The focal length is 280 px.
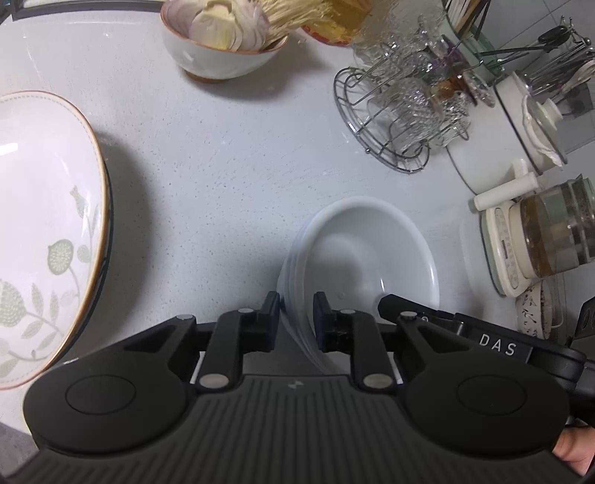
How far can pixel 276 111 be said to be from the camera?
25.6 cm

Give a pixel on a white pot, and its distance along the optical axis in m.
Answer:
(521,123), 0.277 m

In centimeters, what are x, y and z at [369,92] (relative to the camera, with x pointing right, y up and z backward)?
(9.0, 17.8, -31.1)

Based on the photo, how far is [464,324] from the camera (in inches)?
5.33

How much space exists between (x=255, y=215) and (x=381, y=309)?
11.8 cm

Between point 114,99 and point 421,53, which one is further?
point 421,53

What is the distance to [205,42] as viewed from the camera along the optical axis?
161mm

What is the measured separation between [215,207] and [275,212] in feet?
0.16

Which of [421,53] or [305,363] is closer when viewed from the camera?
[305,363]

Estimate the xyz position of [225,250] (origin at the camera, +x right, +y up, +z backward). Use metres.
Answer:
(-0.051, -0.012, -0.195)

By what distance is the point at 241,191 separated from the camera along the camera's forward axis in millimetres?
215

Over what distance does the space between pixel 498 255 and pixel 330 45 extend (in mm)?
405

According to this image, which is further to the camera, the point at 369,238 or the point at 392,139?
the point at 392,139

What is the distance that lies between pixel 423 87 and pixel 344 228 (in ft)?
0.57

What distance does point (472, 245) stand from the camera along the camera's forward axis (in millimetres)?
367

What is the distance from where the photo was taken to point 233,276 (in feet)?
0.63

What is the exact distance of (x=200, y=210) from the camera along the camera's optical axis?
0.20 m

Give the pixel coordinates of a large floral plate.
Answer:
[45, 231]

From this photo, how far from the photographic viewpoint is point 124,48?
7.66 inches
